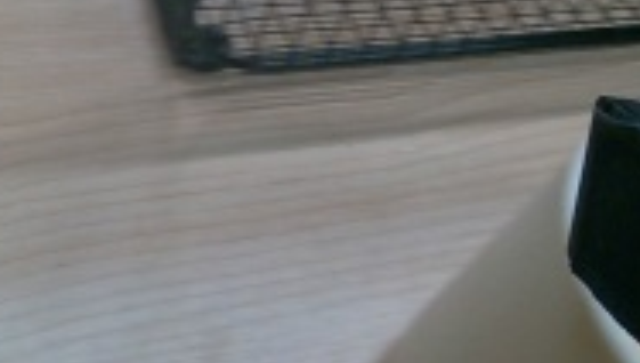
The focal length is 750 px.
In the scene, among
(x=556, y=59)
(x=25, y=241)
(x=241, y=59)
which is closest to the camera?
(x=25, y=241)

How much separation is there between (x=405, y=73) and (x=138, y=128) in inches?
3.88

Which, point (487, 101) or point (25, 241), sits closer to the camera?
point (25, 241)

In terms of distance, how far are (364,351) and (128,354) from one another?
6.2cm

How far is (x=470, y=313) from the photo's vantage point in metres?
0.155

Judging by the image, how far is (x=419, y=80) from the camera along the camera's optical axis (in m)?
0.269

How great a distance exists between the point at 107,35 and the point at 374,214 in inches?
4.19

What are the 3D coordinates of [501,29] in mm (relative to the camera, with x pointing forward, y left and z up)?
(295, -67, 58)

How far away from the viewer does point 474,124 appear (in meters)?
0.263

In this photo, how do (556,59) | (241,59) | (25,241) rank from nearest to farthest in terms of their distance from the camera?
(25,241) < (241,59) < (556,59)

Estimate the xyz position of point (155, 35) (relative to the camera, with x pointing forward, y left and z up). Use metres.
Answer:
(0.250, 0.057, 0.050)

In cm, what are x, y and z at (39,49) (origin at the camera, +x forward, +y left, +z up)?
(23.3, 9.3, 4.4)

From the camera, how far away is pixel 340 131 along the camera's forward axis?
24.6cm

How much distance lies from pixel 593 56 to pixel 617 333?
205 mm

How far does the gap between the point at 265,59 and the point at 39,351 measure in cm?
11.8

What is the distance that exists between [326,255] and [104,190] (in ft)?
0.219

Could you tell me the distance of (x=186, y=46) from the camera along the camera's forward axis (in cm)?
23.6

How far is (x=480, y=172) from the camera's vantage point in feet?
0.824

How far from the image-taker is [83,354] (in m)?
0.183

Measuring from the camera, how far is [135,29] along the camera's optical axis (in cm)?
24.9

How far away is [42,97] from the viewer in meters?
0.222

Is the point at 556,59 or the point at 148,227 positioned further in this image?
the point at 556,59
